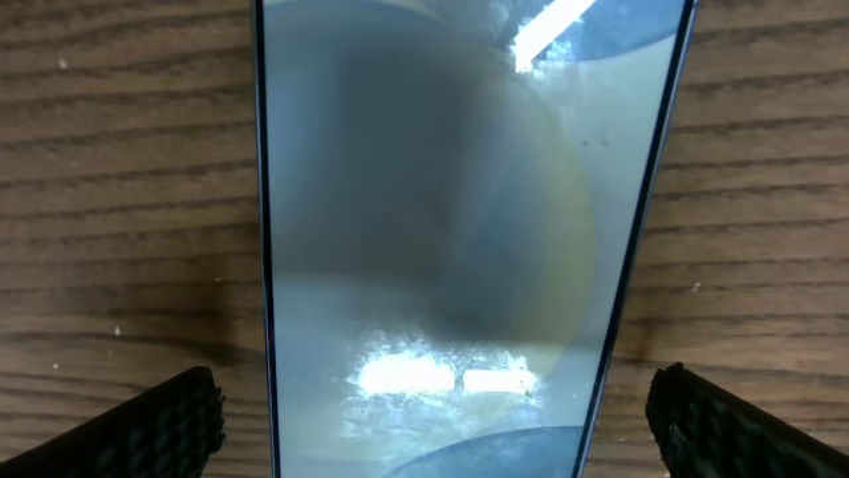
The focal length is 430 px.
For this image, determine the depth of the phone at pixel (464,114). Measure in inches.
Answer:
3 inches.
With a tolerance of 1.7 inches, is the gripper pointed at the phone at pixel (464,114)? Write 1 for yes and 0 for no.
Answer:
0
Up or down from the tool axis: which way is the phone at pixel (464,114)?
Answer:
Up.
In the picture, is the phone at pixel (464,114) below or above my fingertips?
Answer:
Above.
